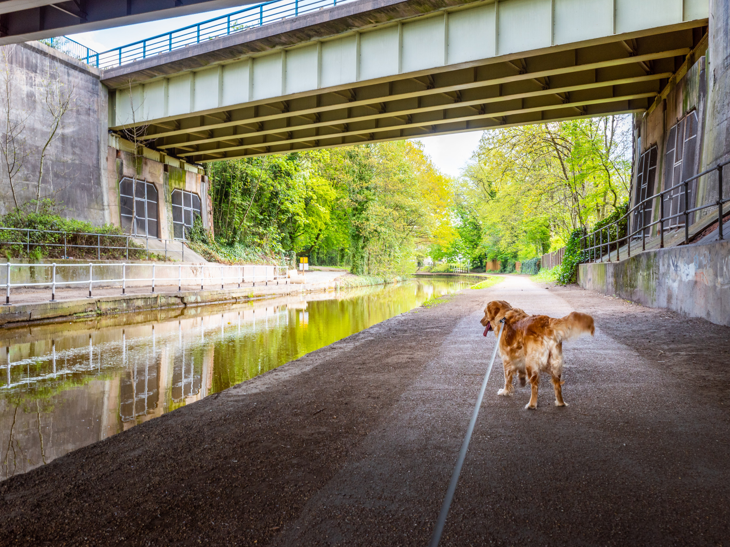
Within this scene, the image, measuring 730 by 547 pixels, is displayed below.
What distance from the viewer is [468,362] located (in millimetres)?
5751

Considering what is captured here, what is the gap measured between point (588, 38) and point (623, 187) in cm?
1459

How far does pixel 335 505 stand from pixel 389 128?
20.5 m

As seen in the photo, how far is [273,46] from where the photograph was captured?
58.7 ft

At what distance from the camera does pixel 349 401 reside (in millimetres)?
4255

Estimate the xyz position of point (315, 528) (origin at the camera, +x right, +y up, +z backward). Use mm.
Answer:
(-238, -1232, -2161)

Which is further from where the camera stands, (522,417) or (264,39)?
(264,39)

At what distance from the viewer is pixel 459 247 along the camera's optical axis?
70.5m

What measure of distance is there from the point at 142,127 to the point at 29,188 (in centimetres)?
609

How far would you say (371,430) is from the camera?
11.4 feet

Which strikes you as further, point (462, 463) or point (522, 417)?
point (522, 417)

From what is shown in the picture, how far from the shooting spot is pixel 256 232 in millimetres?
32664

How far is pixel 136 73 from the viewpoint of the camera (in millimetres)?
21164

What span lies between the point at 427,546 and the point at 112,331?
9.85 meters

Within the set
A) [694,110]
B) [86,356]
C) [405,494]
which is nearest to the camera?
[405,494]

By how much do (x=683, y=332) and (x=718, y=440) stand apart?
14.8 ft

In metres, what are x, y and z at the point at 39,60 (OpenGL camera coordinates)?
(-14.33, 9.38, -20.03)

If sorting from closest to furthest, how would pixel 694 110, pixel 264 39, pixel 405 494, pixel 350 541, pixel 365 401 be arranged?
1. pixel 350 541
2. pixel 405 494
3. pixel 365 401
4. pixel 694 110
5. pixel 264 39

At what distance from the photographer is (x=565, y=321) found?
346 cm

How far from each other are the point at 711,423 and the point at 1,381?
25.8 feet

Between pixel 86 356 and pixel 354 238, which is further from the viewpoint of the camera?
pixel 354 238

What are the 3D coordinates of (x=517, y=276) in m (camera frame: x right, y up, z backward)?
(14.94, -0.32, -43.32)

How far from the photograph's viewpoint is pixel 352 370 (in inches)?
219
